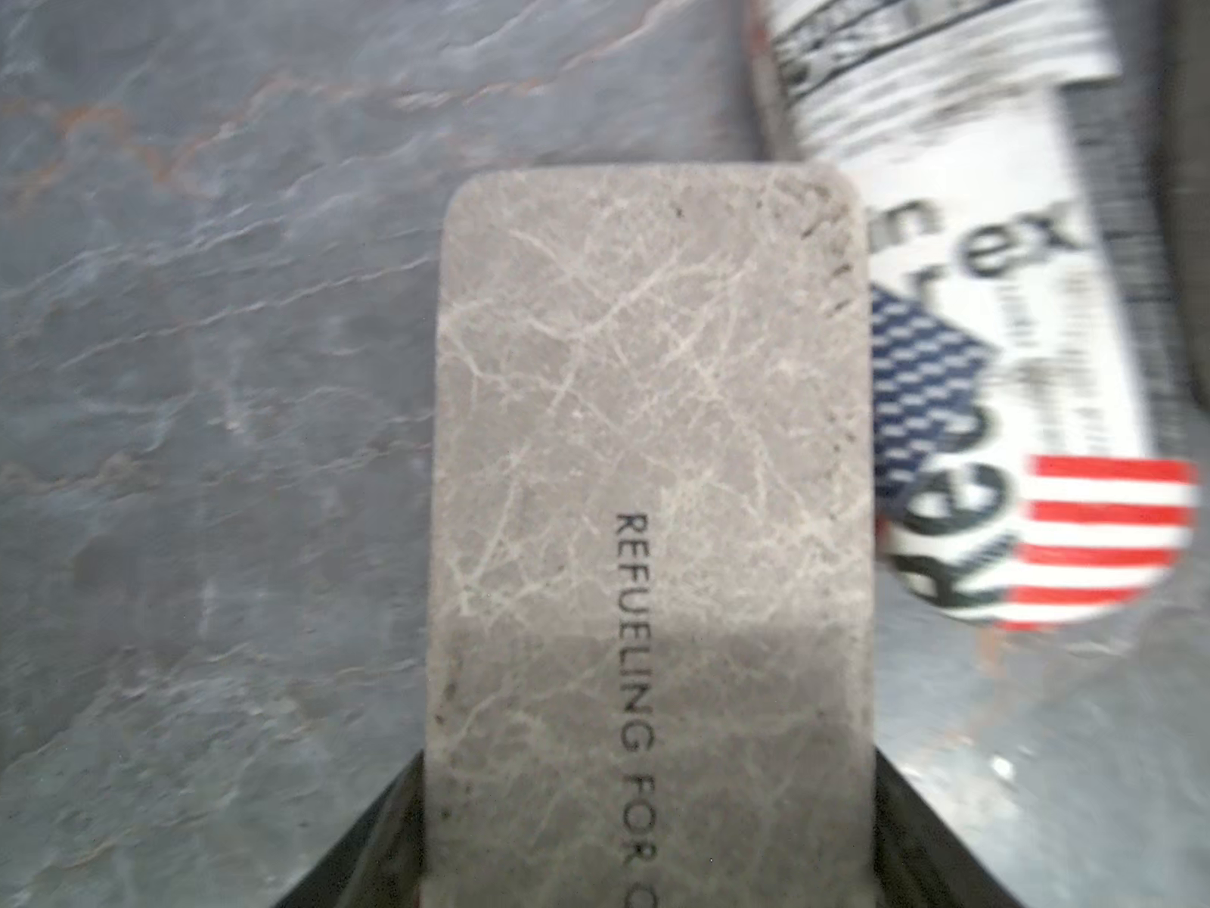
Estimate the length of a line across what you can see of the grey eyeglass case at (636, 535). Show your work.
True size ≈ 6.4 cm
Opposite edges: (431, 535), (871, 535)
Size in the image = 871 - 431 = 440 px
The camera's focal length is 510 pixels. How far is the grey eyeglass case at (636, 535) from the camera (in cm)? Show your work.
Distance from the camera = focal length * true size / size in the image = 510 * 6.4 / 440 = 7.4 cm
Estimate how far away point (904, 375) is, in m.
0.100
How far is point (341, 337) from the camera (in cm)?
12.5
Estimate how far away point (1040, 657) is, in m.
0.124
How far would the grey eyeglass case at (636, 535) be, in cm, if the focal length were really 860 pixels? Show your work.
Distance from the camera = focal length * true size / size in the image = 860 * 6.4 / 440 = 12.5 cm
